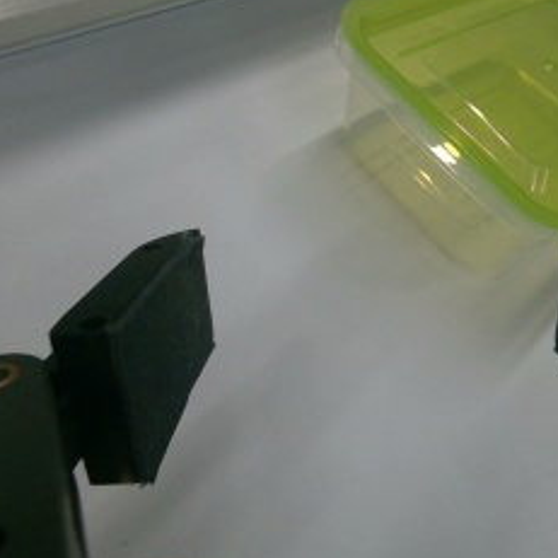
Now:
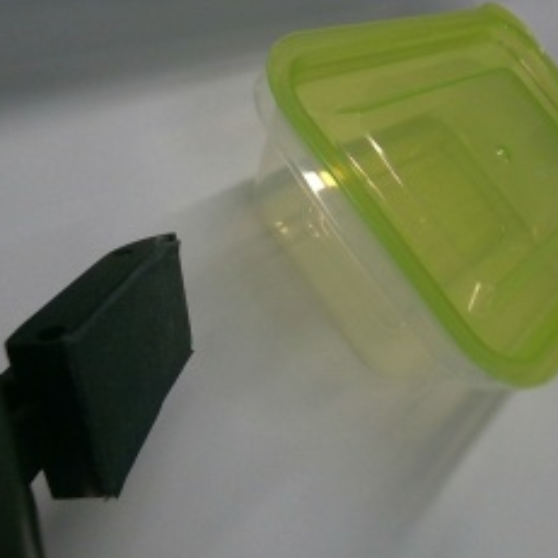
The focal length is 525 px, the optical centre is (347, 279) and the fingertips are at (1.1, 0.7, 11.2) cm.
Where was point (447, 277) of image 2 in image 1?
[519, 175]
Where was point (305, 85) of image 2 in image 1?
[377, 36]
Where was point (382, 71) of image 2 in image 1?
[439, 16]
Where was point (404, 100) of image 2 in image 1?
[461, 37]
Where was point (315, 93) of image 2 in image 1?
[386, 40]
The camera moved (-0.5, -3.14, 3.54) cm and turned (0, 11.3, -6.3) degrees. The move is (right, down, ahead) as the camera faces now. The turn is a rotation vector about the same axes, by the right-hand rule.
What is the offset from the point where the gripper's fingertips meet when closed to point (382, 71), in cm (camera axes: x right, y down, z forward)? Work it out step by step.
Same point in image 1: (439, 16)
Lens distortion: small
Corrected for the turn = (439, 16) rotated by (0, -11.3, 6.3) degrees = (362, 27)
Disparity in y = 27 - 71 = -44 px
Pixels from centre = 27 - 279 = -252 px
Depth = (focal length × move down - pixels from centre × move ahead) / disparity = (525 × (-3.14) - (-252) × 3.54) / (-44) = (-1648.5 - (-892.08)) / (-44) = -756.42 / (-44) = 17.2 cm
Right of the camera = (x - centre x) × depth / focal length = (382 - 347) × 17.2 / 525 = 1.1 cm
Down from the camera = (y - centre y) × depth / focal length = (71 - 279) × 17.2 / 525 = -6.8 cm
From the fingertips = (right, down, depth) - fingertips = (1.1, -6.8, 17.2) - (1.1, 0.7, 11.2) = (0.0, -7.5, 6.0) cm
Is that point where the fingertips would close? no
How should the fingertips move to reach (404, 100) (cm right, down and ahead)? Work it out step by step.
Same point in image 1: (461, 37)
Lens distortion: small
Corrected for the turn = (461, 37) rotated by (0, -11.3, 6.3) degrees = (381, 52)
Disparity in y = 52 - 100 = -48 px
Pixels from centre = 52 - 279 = -227 px
Depth = (focal length × move down - pixels from centre × move ahead) / disparity = (525 × (-3.14) - (-227) × 3.54) / (-48) = (-1648.5 - (-803.58)) / (-48) = -844.92 / (-48) = 17.6 cm
Right of the camera = (x - centre x) × depth / focal length = (404 - 347) × 17.6 / 525 = 1.9 cm
Down from the camera = (y - centre y) × depth / focal length = (100 - 279) × 17.6 / 525 = -6.0 cm
From the fingertips = (right, down, depth) - fingertips = (1.9, -6.0, 17.6) - (1.1, 0.7, 11.2) = (0.8, -6.7, 6.4) cm
Is that point where the fingertips would close? no
